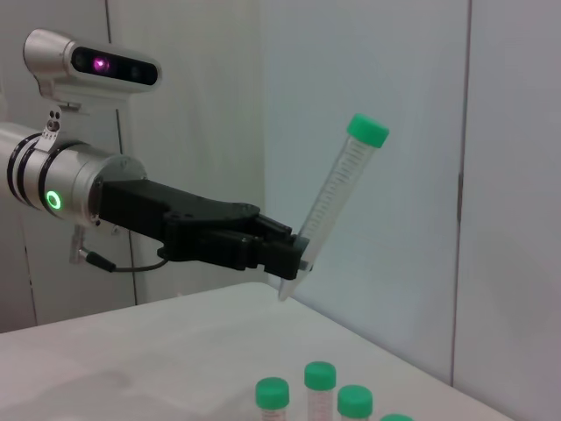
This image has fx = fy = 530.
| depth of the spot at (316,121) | 75 cm |
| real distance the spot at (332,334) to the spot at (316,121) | 30 cm |
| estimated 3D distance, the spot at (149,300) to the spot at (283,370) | 158 cm |
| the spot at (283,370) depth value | 62 cm |
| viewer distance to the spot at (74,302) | 217 cm |
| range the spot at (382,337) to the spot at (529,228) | 26 cm |
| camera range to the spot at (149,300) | 210 cm |
